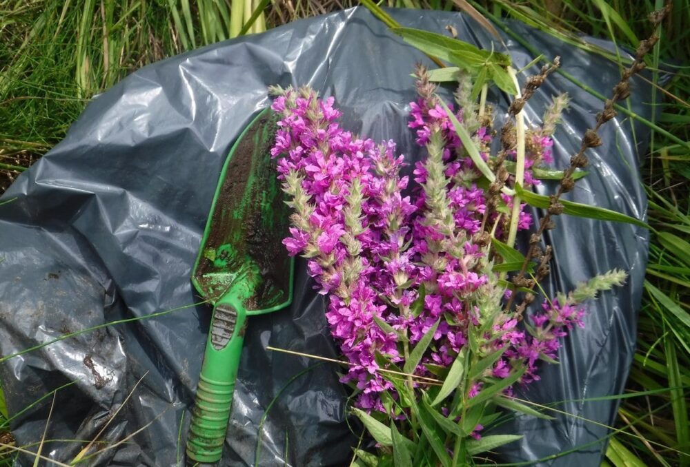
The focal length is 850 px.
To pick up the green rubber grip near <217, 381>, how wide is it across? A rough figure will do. 3 centimetres
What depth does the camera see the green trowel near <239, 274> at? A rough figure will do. 75 centimetres
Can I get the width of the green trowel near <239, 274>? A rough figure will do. 9 centimetres
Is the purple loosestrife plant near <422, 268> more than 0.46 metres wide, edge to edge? no
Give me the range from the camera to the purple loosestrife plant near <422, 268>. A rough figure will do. 66 centimetres
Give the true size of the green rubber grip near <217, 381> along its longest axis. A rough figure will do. 15 centimetres
